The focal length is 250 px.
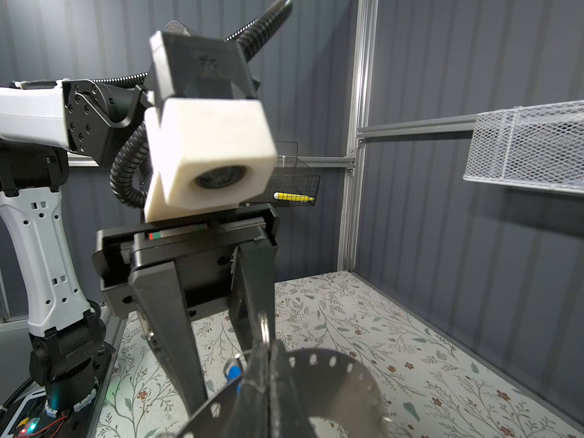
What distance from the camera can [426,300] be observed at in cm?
70.7

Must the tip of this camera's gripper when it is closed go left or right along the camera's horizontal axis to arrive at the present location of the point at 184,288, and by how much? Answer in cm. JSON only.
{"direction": "left", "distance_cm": 5.6}

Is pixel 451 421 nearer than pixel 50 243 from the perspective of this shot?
No

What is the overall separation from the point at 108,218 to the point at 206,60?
72.9 cm

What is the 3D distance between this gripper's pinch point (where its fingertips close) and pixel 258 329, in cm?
2.5

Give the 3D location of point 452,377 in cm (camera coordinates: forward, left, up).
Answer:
(50.9, -30.3, -28.4)

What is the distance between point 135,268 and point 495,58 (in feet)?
2.311

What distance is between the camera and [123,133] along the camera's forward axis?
181 millimetres

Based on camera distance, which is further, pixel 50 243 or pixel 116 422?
pixel 116 422

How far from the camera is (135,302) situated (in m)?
0.109

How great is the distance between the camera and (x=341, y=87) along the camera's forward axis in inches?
32.25

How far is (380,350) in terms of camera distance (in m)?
0.564

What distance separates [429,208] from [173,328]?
0.703 metres

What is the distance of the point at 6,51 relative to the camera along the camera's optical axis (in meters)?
0.467

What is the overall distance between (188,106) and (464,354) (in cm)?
70.8

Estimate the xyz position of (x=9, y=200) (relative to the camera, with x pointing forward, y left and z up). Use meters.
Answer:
(0.281, 0.363, 0.022)

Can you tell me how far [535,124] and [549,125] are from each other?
0.57 inches

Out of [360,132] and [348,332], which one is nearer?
[348,332]

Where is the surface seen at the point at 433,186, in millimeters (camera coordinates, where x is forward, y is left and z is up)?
(660, -354, 79)

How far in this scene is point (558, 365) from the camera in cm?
48.4

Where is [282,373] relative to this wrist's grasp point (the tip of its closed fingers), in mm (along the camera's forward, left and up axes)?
(-20, -7, 5)

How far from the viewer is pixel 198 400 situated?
0.100 m

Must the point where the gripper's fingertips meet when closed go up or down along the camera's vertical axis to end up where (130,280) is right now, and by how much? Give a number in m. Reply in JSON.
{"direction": "up", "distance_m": 0.022}

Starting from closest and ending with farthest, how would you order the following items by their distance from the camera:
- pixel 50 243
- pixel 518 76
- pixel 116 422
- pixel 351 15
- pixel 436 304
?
1. pixel 50 243
2. pixel 116 422
3. pixel 518 76
4. pixel 436 304
5. pixel 351 15

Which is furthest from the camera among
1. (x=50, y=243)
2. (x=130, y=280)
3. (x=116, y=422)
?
(x=116, y=422)

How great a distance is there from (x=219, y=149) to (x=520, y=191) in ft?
2.060

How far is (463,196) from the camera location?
59.8cm
